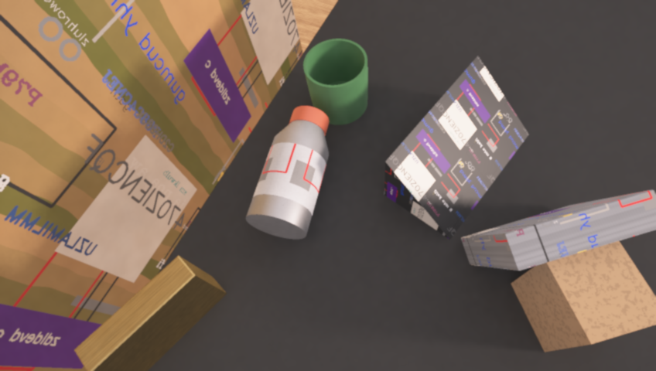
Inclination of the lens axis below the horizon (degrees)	63
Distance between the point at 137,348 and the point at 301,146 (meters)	0.163
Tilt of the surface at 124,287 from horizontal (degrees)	90
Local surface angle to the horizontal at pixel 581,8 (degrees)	0
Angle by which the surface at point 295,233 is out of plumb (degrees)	0
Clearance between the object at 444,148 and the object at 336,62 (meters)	0.060
